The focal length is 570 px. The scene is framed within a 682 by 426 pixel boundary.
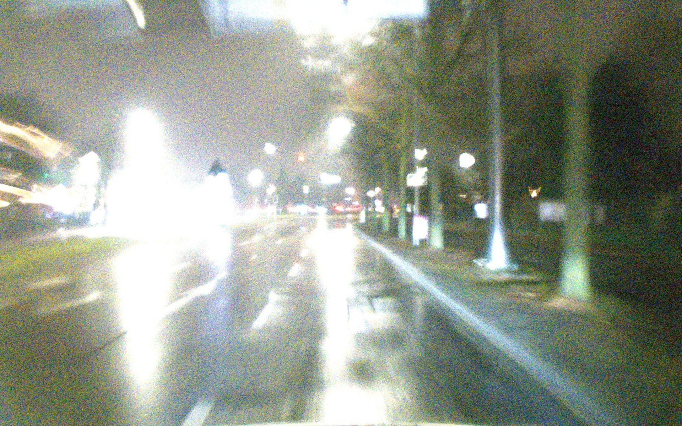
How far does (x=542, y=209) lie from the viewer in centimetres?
2861

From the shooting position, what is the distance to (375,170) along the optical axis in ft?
157

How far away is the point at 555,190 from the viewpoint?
28.2m

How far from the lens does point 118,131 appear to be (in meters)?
58.0

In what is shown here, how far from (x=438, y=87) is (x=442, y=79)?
0.93 feet

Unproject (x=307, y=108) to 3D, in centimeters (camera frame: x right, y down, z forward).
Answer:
(-265, -652, 3861)

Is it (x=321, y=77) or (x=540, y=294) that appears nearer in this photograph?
(x=540, y=294)

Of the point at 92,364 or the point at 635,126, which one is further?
the point at 635,126

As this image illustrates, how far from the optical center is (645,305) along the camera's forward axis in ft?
27.7

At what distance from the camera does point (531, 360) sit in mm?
5843

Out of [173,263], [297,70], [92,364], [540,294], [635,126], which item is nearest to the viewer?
[92,364]

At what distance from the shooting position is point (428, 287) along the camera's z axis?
11826mm

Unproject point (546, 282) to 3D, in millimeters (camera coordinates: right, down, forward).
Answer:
(4029, 1407, 11531)

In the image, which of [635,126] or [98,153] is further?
[98,153]

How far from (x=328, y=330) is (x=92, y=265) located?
36.9ft

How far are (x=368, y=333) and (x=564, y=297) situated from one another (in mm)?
2930

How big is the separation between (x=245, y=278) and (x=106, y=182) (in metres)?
49.1

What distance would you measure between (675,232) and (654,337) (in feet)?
55.3

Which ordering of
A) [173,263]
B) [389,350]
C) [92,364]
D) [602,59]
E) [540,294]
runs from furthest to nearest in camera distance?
[173,263] → [540,294] → [602,59] → [389,350] → [92,364]

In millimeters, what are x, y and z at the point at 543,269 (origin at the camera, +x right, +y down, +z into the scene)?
(4660, 1358, 13564)

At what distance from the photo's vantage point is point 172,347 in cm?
659

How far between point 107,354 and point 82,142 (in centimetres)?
5441

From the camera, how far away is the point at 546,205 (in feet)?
93.1
